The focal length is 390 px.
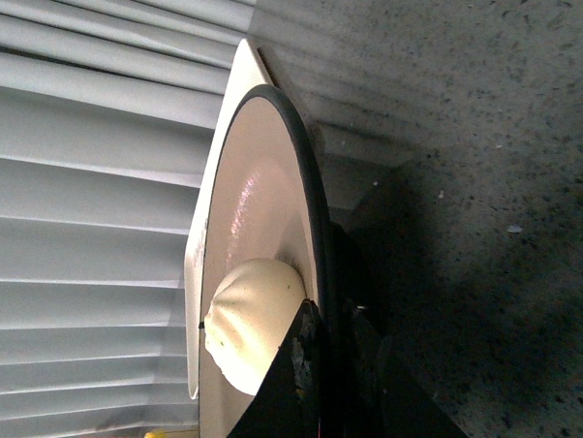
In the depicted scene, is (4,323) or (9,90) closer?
(9,90)

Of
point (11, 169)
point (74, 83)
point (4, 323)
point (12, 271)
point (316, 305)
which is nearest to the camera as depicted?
point (316, 305)

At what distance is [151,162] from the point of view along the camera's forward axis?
594 mm

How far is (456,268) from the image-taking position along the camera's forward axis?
5.34 inches

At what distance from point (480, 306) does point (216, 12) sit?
48.7 centimetres

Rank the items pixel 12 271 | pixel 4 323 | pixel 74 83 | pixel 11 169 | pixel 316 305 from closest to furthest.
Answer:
pixel 316 305 < pixel 74 83 < pixel 11 169 < pixel 12 271 < pixel 4 323

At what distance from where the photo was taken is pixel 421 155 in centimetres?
16.1

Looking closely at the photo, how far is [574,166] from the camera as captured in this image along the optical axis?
0.103 m

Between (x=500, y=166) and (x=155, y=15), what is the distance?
477mm

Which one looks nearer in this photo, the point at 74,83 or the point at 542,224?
the point at 542,224

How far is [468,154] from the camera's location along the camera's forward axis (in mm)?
138

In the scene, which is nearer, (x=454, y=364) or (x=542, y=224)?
(x=542, y=224)

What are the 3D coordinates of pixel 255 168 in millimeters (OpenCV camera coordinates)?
(-19, -26, 199)

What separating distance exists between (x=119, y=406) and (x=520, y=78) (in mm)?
1340

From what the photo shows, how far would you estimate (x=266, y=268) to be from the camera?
15.8 cm

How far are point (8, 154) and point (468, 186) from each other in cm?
59.1

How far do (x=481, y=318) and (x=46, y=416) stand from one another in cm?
132.1

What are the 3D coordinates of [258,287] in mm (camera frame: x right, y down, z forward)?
(-13, 27, 151)

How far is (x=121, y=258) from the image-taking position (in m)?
0.741

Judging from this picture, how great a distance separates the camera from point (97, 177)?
2.044 ft

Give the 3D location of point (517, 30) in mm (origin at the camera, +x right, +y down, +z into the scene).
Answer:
(73, -60, 125)

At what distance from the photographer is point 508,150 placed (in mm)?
122

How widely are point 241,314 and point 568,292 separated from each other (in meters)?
0.104
